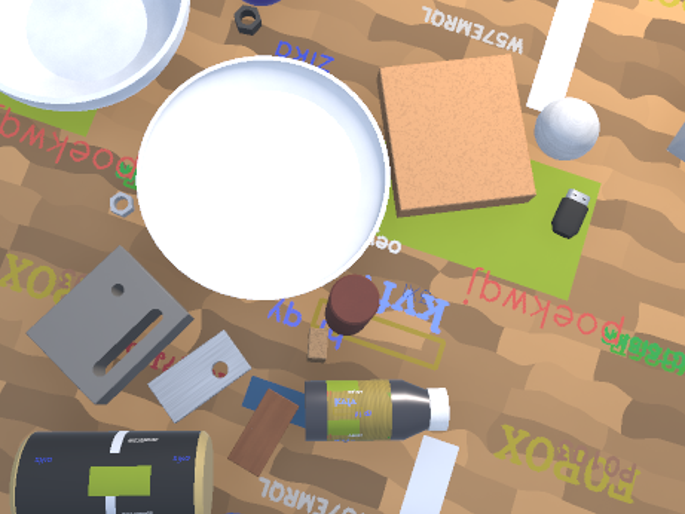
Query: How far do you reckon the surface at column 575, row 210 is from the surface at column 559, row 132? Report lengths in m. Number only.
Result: 0.062
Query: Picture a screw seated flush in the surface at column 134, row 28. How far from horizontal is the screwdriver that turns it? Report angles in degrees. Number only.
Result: 90
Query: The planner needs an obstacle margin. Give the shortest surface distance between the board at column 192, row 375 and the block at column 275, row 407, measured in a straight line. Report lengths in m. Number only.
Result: 0.020
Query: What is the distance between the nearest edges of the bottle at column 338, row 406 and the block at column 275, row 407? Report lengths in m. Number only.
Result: 0.004
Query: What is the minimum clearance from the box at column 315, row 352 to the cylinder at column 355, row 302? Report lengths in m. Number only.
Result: 0.006
